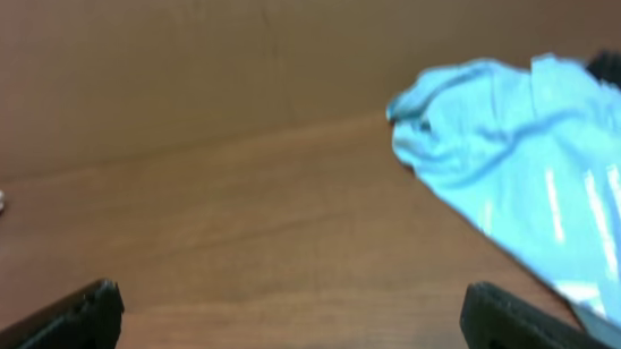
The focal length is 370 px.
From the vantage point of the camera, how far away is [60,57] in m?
0.62

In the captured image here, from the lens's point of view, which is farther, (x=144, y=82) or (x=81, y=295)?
(x=144, y=82)

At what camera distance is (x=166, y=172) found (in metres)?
0.66

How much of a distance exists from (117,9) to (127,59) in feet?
0.27

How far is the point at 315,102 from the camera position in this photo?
2.155ft

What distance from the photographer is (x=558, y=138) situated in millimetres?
407

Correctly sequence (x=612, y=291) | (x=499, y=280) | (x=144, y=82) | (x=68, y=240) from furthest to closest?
(x=144, y=82) → (x=68, y=240) → (x=499, y=280) → (x=612, y=291)

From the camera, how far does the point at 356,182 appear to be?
0.51 m

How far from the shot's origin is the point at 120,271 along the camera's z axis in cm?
46.7

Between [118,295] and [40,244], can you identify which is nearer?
[118,295]

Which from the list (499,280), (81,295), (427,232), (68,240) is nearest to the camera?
(81,295)

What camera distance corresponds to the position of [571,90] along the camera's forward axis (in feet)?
1.42

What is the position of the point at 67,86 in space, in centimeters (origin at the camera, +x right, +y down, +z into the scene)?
(-45.5, -16.4, 65.7)

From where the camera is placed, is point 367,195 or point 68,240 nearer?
point 367,195

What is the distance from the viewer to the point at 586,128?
1.303 ft

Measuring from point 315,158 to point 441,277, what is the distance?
281mm

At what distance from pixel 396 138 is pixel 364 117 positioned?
0.14 m

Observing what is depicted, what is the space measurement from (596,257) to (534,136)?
0.507 ft

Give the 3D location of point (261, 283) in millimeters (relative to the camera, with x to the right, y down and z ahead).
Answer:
(-54, 119, 400)

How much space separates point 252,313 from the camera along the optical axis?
1.222ft

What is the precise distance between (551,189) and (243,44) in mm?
475

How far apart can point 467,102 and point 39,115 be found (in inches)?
30.39

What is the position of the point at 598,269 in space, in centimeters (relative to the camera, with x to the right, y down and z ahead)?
(23.1, 7.6, 30.7)
